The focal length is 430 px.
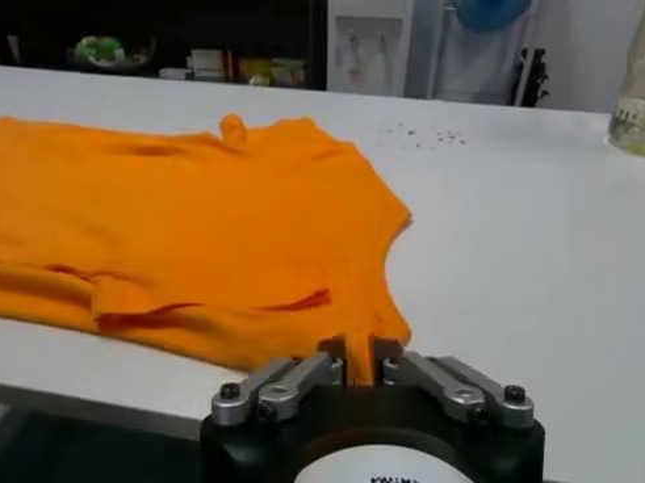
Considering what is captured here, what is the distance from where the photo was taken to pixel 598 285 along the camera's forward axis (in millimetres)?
329

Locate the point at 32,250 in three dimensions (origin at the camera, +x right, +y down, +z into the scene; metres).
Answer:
(-0.232, 0.007, 0.350)

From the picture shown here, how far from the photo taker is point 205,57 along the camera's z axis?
195.0 centimetres

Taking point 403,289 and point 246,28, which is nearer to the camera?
point 403,289

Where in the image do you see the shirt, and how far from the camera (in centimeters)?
(175, 223), 38.8 centimeters

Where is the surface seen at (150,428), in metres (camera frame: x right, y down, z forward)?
(-0.099, 0.108, 0.251)

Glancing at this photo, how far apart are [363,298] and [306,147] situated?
0.877 ft

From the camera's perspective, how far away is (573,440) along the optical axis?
22.5 centimetres

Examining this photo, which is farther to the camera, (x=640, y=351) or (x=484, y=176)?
(x=484, y=176)

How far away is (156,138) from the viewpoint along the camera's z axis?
52.4 cm

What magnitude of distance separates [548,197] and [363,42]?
1.32 meters

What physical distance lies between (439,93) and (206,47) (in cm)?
109.7

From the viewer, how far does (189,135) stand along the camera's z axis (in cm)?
52.2

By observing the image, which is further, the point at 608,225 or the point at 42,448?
the point at 42,448

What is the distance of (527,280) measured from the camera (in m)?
0.33

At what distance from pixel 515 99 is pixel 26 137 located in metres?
1.60

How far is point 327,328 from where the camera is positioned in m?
0.28

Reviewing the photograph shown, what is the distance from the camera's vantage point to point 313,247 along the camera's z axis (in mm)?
356
